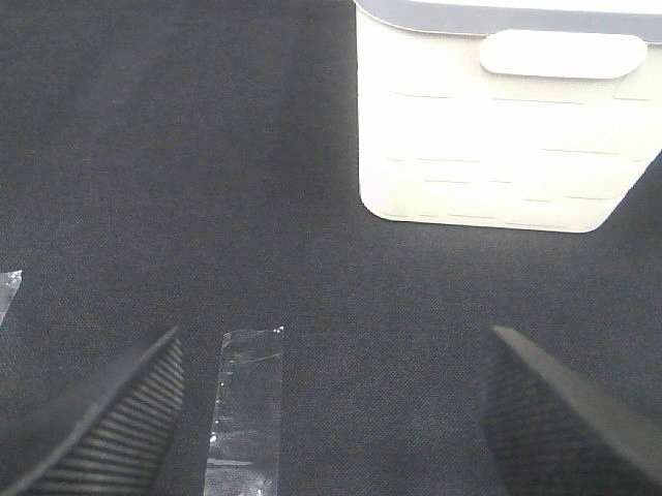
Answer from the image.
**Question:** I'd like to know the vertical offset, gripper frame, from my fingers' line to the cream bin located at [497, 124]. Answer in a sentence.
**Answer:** Jog 0.7 inches up.

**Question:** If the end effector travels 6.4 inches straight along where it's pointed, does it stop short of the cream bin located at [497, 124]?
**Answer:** Yes

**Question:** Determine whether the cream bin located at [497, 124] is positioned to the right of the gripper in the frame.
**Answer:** Yes

